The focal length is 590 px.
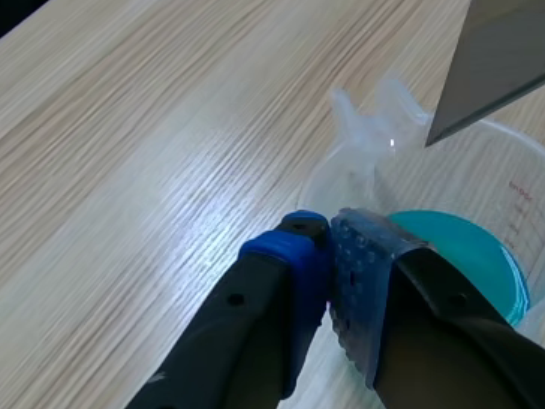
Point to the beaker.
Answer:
(503, 201)

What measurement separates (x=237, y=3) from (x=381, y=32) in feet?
0.33

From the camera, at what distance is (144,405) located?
65mm

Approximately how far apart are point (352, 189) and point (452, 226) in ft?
0.16

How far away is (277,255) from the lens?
0.325ft

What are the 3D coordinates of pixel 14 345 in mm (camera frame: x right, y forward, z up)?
(-121, 277, -66)

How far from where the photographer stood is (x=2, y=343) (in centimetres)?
27.8

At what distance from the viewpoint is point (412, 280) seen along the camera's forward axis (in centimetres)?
8.9

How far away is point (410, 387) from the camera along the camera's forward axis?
0.09 m

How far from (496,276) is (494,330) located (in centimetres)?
17.3

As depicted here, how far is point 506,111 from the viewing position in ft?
1.09

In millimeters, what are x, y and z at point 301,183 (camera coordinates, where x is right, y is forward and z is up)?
(16, 315, 11)

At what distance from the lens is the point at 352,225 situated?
4.34 inches

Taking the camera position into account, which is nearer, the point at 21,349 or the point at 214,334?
the point at 214,334

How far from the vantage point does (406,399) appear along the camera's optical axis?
93mm

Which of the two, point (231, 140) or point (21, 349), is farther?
point (231, 140)

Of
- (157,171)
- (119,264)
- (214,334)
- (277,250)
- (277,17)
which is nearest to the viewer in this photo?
(214,334)

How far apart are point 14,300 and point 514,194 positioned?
235 millimetres
